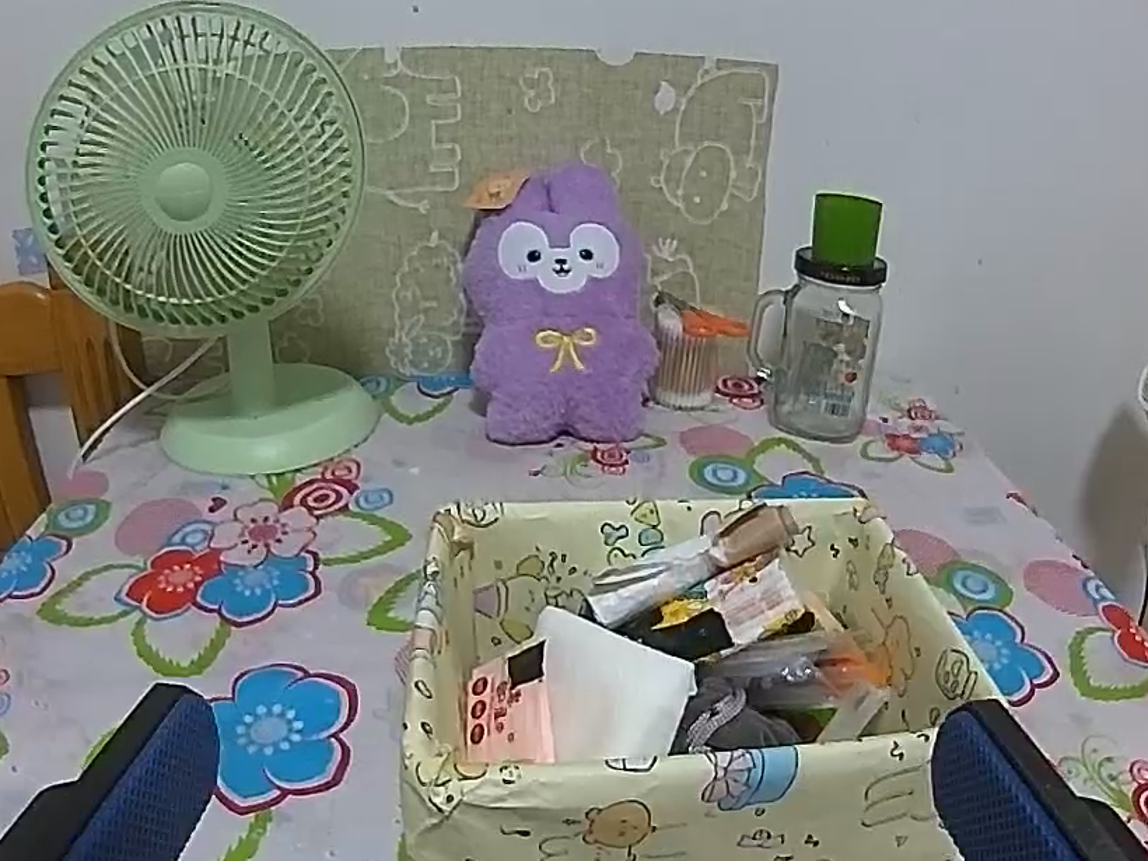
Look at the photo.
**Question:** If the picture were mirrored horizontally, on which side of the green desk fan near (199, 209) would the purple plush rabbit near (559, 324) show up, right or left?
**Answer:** left

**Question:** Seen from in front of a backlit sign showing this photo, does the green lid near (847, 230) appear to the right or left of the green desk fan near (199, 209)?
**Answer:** right

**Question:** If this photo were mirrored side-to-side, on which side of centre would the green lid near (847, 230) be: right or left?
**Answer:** left

